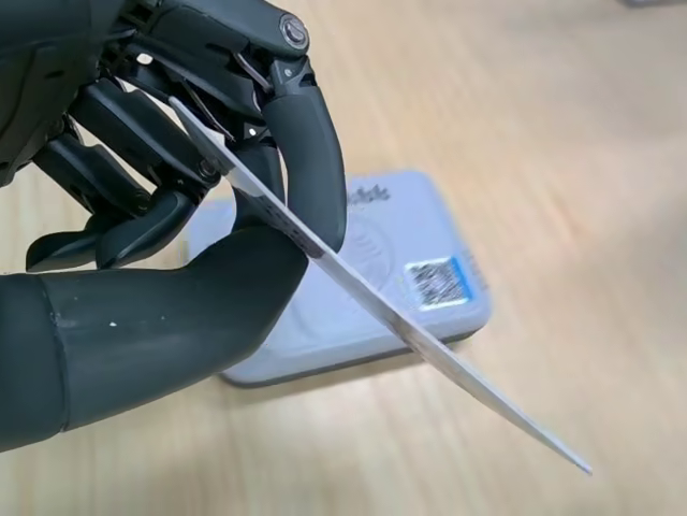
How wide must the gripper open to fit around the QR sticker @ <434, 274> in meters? ~0.021m
